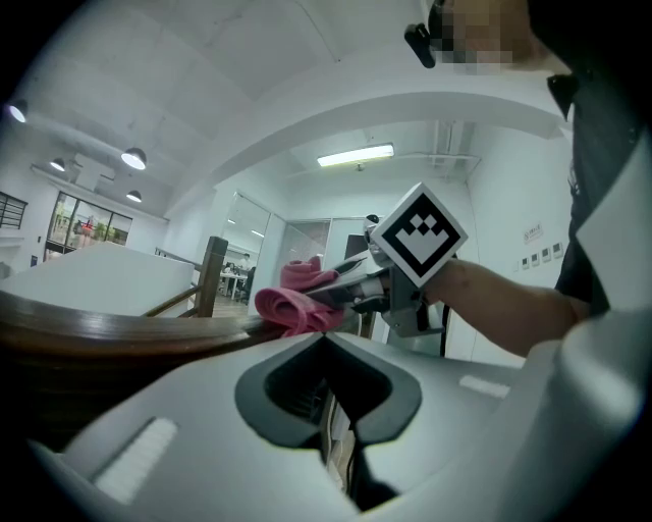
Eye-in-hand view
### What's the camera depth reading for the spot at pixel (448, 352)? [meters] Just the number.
1.59

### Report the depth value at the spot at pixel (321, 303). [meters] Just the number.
0.18

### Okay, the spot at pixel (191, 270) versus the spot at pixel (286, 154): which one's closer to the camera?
spot at pixel (191, 270)

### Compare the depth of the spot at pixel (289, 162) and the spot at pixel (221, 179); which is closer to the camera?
spot at pixel (221, 179)

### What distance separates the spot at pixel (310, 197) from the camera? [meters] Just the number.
3.17

